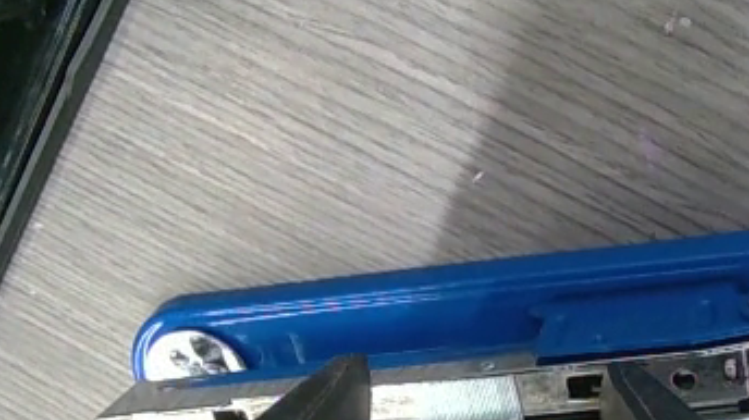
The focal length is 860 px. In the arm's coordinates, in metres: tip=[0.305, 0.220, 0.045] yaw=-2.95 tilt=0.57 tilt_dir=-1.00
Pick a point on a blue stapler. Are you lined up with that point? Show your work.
Blue stapler: at (486, 351)
Where the gripper would land: (496, 352)
Gap right in the picture ≈ -0.004 m
Gap up in the picture ≈ -0.002 m
Picture right, in the arm's axes = (cos(yaw), sin(yaw)) = (cos(-2.95), sin(-2.95)) = (-0.982, -0.190)
Picture up, in the arm's axes = (-sin(yaw), cos(yaw)) = (0.190, -0.982)
Move = gap right * picture right + gap up * picture up = -0.004 * (-0.982, -0.190) + (-0.002) * (0.190, -0.982) = (0.004, 0.003) m
Target = tip + move = (0.305, 0.220) + (0.004, 0.003) = (0.309, 0.223) m
Length of the move = sqrt(0.004^2 + 0.003^2) = 0.005 m
Lined up (within 0.02 m)? 0.005 < 0.02, so yes
